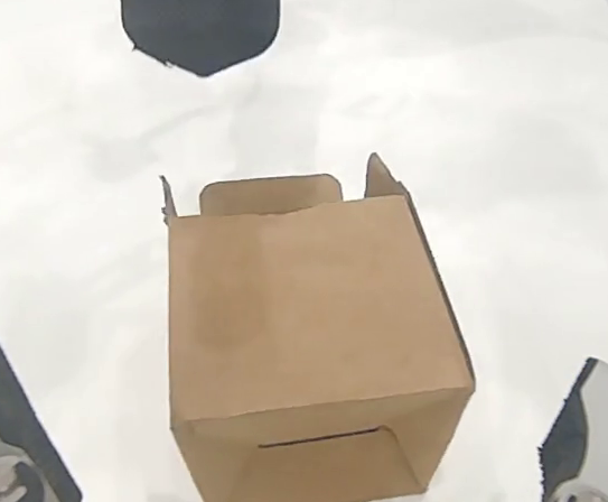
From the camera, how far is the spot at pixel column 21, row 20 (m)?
0.490 metres
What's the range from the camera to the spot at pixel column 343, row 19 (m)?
0.475 metres
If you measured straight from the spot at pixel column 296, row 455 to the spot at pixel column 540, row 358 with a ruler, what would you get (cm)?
13.6 centimetres
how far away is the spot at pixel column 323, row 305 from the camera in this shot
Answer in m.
0.156 metres
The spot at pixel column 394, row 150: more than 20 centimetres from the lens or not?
yep
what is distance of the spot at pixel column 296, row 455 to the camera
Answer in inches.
6.0 inches
